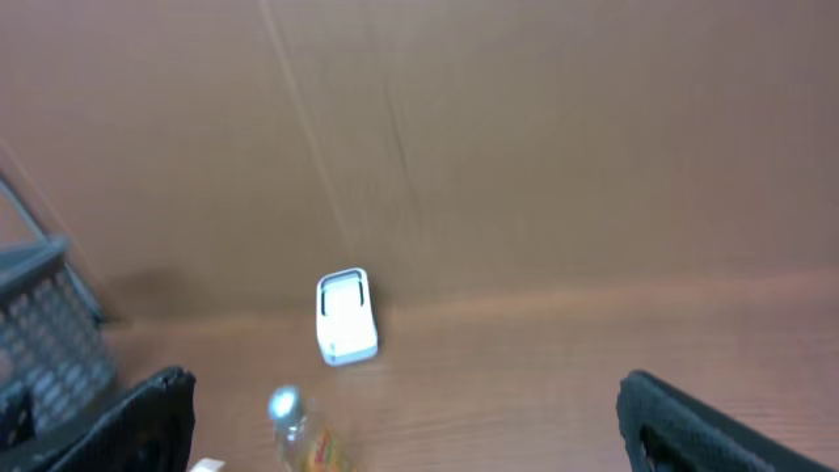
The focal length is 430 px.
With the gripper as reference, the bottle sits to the left.
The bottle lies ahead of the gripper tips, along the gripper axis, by twenty-two centimetres.
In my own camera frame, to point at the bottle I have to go down.
